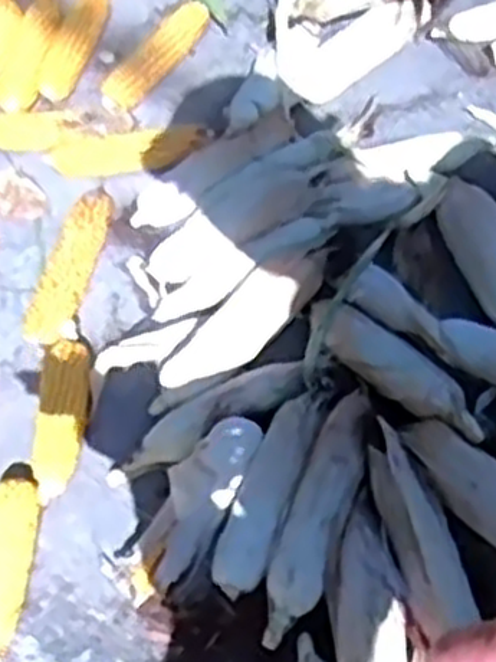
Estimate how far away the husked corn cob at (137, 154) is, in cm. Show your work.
Edges: (48, 158), (206, 140)
True size ≈ 19.8 cm
Size in pixels = √((206 - 48)² + (158 - 140)²) = 159 px
Focal length ≈ 960 px
Distance from the camera = focal length × true size / size in pixels = 960 × 19.8 / 159 = 119.5 cm
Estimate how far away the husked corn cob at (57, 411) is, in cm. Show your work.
Edges: (66, 339), (47, 503)
True size ≈ 17.4 cm
Size in pixels = √((66 - 47)² + (503 - 339)²) = 165 px
Distance from the camera = focal length × true size / size in pixels = 960 × 17.4 / 165 = 101.2 cm
